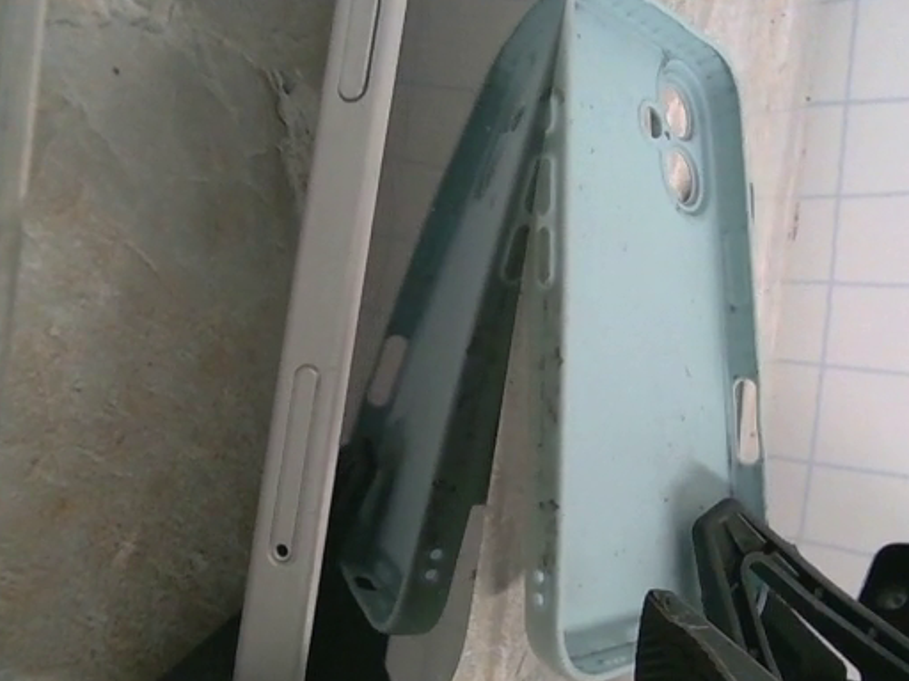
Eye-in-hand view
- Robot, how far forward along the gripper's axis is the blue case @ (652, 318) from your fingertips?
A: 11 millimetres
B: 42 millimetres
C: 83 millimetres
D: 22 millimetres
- C: 83 millimetres
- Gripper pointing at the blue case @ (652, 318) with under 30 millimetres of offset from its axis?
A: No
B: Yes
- A: No
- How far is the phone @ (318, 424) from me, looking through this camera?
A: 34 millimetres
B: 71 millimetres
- B: 71 millimetres
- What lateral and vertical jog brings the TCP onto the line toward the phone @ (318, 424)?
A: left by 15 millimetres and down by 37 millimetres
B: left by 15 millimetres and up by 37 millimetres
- B: left by 15 millimetres and up by 37 millimetres
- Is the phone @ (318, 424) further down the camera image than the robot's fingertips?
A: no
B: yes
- A: no
